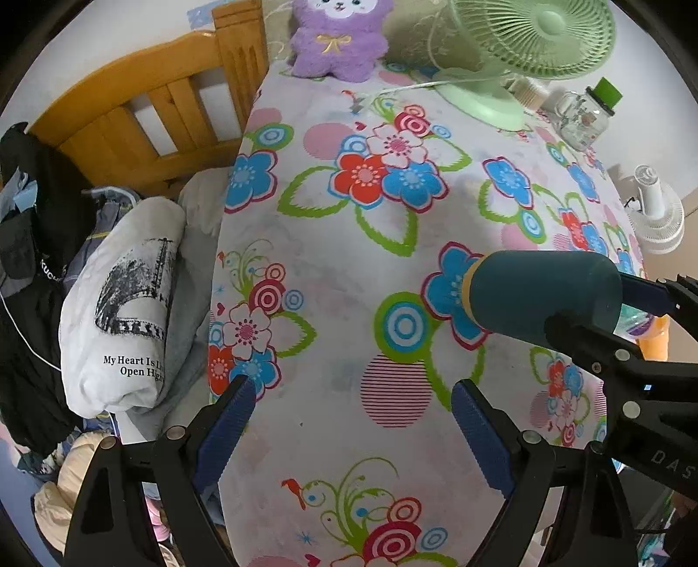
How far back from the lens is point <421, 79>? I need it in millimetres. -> 315 mm
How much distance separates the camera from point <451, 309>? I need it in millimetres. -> 218 mm
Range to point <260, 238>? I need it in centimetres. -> 22.0 cm
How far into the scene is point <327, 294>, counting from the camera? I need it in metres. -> 0.212 m
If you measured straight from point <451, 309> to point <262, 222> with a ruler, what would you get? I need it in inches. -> 7.2 in
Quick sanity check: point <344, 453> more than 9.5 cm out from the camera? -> yes
